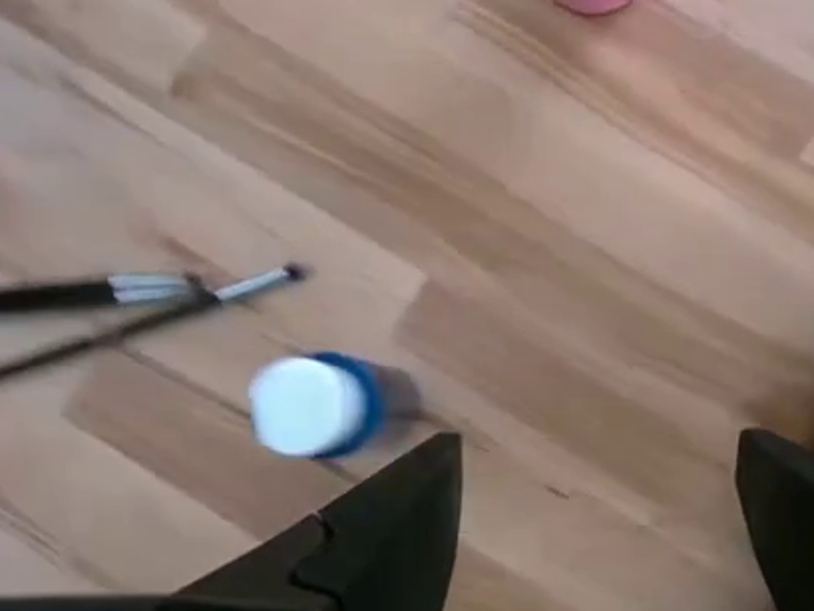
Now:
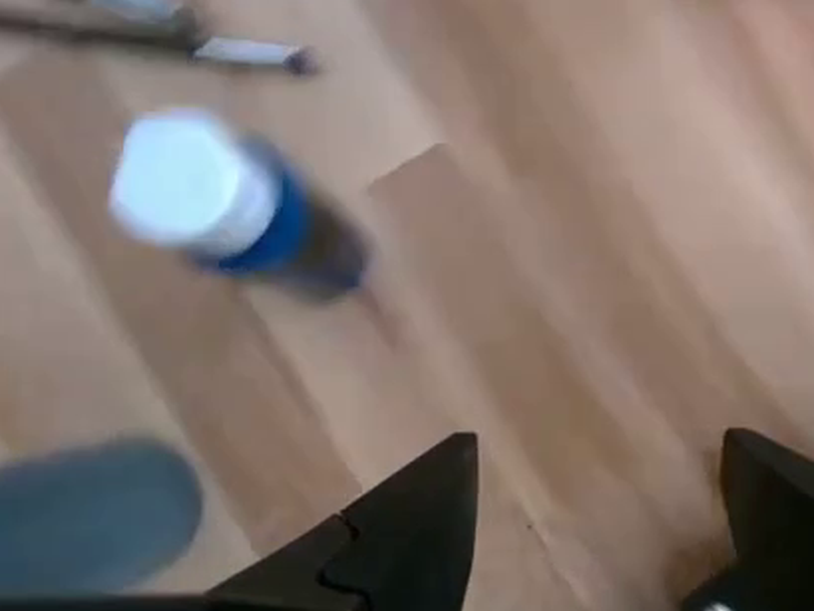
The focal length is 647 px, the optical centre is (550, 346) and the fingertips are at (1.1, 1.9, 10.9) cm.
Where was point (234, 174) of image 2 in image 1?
[338, 385]
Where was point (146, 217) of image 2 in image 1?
[293, 446]
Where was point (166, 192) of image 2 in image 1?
[296, 422]
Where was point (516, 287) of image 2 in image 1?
[541, 355]
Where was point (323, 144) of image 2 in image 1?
[340, 323]
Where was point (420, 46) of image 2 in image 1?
[375, 215]
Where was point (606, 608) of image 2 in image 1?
[740, 566]
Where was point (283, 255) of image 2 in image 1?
[380, 423]
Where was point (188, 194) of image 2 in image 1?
[312, 415]
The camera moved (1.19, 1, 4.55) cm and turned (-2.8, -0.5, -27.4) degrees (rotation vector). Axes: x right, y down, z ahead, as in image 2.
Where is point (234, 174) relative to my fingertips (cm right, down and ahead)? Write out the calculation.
Same point in image 1: (338, 385)
Lens distortion: small
Without the rotation = (338, 385) rotated by (2.8, 0.5, 27.4) degrees = (357, 254)
Shift in x = 357 - 234 = 123 px
Pixels from centre = 357 - 550 = -193 px
Depth = (focal length · move right - pixels from centre · move ahead) / shift = (647 · 1.19 - (-193) · 4.55) / 123 = (769.93 - (-878.15)) / 123 = 1648.08 / 123 = 13.4 cm
Right of the camera = (x - centre x) · depth / focal length = (234 - 550) · 13.4 / 647 = -6.5 cm
Down from the camera = (y - centre y) · depth / focal length = (174 - 346) · 13.4 / 647 = -3.6 cm
Offset = (right, down, depth) - fingertips = (-6.5, -3.6, 13.4) - (1.1, 1.9, 10.9) = (-7.6, -5.5, 2.5) cm
Would closing now pinch that exact spot? no
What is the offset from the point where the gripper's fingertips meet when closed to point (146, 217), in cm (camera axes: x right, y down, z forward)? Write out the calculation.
Same point in image 1: (293, 446)
Lens distortion: small
Without the rotation = (293, 446) rotated by (2.8, 0.5, 27.4) degrees = (290, 288)
Shift in x = 290 - 146 = 144 px
Pixels from centre = 290 - 550 = -260 px
Depth = (focal length · move right - pixels from centre · move ahead) / shift = (647 · 1.19 - (-260) · 4.55) / 144 = (769.93 - (-1183)) / 144 = 1952.93 / 144 = 13.6 cm
Right of the camera ≈ -8.7 cm
Down from the camera ≈ -2.7 cm
Offset = (right, down, depth) - fingertips = (-8.7, -2.7, 13.6) - (1.1, 1.9, 10.9) = (-9.8, -4.6, 2.7) cm
Would closing now pinch that exact spot? no
